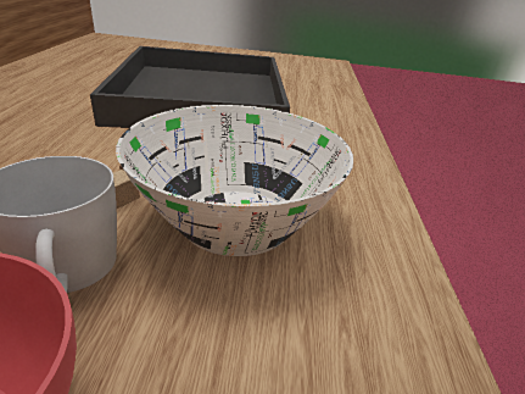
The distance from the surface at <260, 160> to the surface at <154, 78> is 484 mm.
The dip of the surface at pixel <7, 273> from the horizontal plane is 85°.
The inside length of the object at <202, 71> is 345 mm.
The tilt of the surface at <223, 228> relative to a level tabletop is 62°.
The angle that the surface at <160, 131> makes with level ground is 66°.
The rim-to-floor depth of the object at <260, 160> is 95 mm.
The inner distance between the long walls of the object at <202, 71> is 296 mm.
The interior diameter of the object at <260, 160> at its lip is 229 mm.
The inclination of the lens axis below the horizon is 32°.
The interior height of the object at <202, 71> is 43 mm.
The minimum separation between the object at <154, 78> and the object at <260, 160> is 147 mm.
